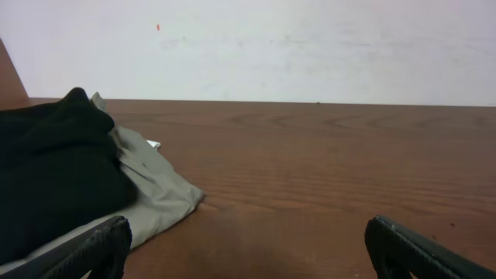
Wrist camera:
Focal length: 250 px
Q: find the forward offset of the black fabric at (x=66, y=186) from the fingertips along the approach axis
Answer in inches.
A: 4.9 in
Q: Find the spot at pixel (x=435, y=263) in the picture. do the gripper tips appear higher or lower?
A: higher
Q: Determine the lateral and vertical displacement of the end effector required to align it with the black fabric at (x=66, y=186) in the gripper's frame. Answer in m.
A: left by 0.176 m, then down by 0.074 m
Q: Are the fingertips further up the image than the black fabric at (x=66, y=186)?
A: no
